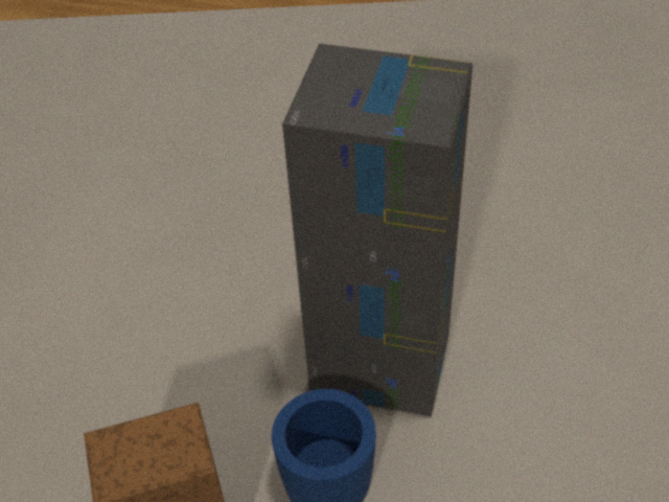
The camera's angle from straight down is 43°.
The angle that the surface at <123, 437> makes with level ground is 0°.
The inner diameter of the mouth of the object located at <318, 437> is 1 inch.
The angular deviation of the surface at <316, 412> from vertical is 2°.
